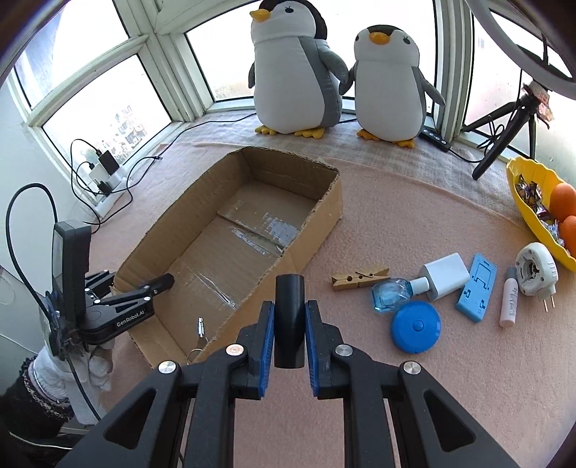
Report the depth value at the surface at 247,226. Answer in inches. about 10.8 in
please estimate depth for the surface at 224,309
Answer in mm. about 223 mm
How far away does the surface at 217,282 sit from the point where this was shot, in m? about 0.244 m
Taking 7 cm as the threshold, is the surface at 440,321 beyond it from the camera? yes
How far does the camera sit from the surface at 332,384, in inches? about 2.5 in
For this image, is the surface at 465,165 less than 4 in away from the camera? no
